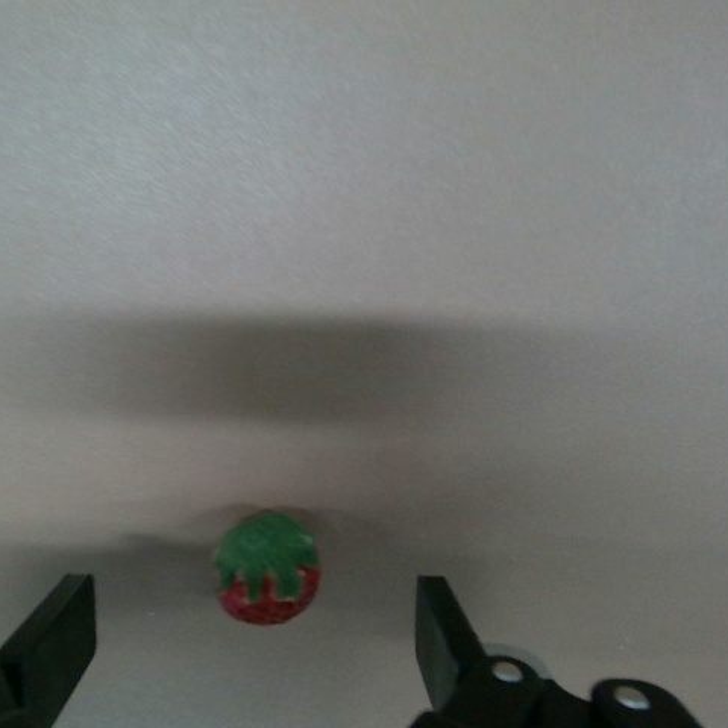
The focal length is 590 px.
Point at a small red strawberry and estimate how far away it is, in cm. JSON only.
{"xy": [266, 560], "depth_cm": 16.3}
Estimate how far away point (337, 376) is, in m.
0.174
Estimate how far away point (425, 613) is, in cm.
13.8
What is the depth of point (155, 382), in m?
0.171
